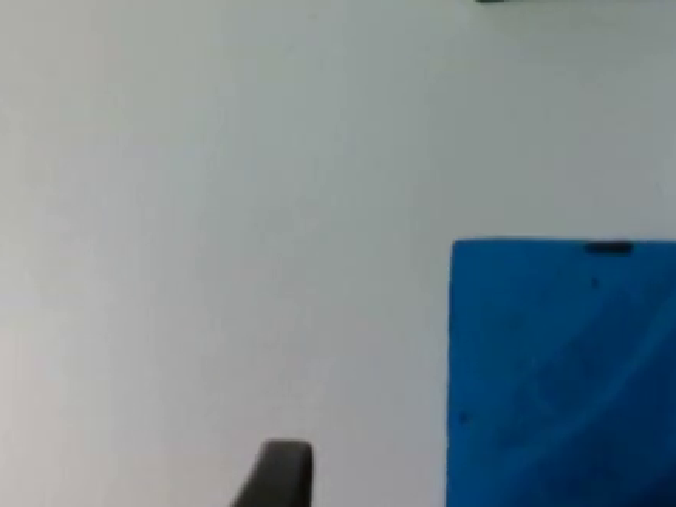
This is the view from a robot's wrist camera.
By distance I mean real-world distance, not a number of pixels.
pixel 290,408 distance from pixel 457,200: 6.1 centimetres
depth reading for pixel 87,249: 23.9 centimetres
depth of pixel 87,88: 24.8 centimetres
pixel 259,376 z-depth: 21.9 centimetres
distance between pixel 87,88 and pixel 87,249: 4.4 centimetres
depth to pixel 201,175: 23.4 centimetres
